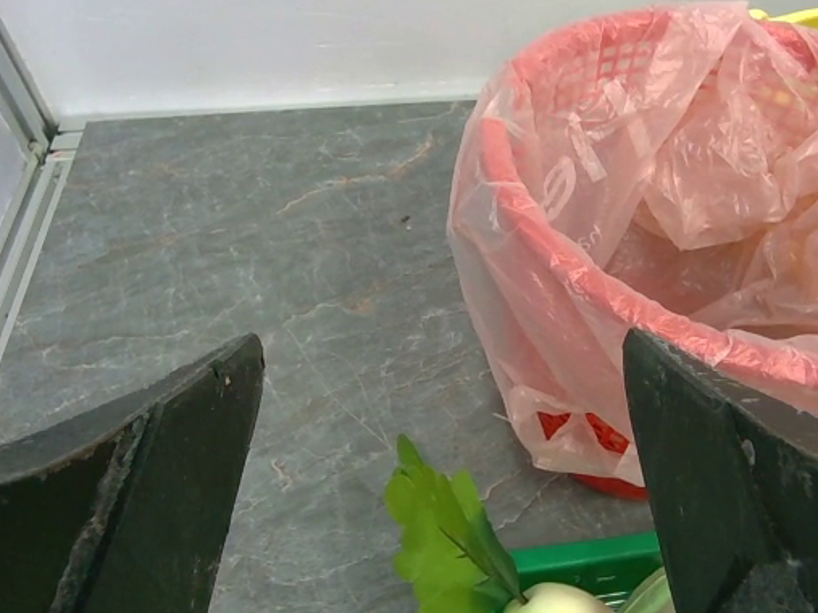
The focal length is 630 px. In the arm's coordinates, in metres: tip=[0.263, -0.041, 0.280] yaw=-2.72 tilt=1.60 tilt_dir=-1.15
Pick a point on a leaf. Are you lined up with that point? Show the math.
Leaf: pixel (452, 558)
Spot straight below the gripper: (434, 565)
Gap right in the image ≈ 0.008 m
Gap up in the image ≈ 0.006 m
Image right, in the arm's axes = (cos(yaw), sin(yaw)) = (cos(-2.72), sin(-2.72)) = (-0.912, -0.409)
Image up, in the arm's axes = (-sin(yaw), cos(yaw)) = (0.409, -0.912)
Move = gap right · image right + gap up · image up = 0.008 · (-0.912, -0.409) + 0.006 · (0.409, -0.912) = (-0.005, -0.009) m
Target = tip + move = (0.263, -0.041) + (-0.005, -0.009) = (0.258, -0.050) m
Length of the move = √((-0.005)² + (-0.009)²) = 0.010 m
Lined up (within 0.02 m)? 0.010 < 0.02, so yes
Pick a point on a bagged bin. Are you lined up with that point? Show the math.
Bagged bin: pixel (710, 178)
Spot straight below the gripper: (434, 565)
Gap right in the image ≈ 0.158 m
Gap up in the image ≈ 0.196 m
Image right, in the arm's axes = (cos(yaw), sin(yaw)) = (cos(-2.72), sin(-2.72)) = (-0.912, -0.409)
Image up, in the arm's axes = (-sin(yaw), cos(yaw)) = (0.409, -0.912)
Move = gap right · image right + gap up · image up = 0.158 · (-0.912, -0.409) + 0.196 · (0.409, -0.912) = (-0.064, -0.243) m
Target = tip + move = (0.263, -0.041) + (-0.064, -0.243) = (0.199, -0.284) m
Length of the move = √((-0.064)² + (-0.243)²) = 0.251 m
Lined up (within 0.02 m)? 0.251 ≥ 0.02, so no
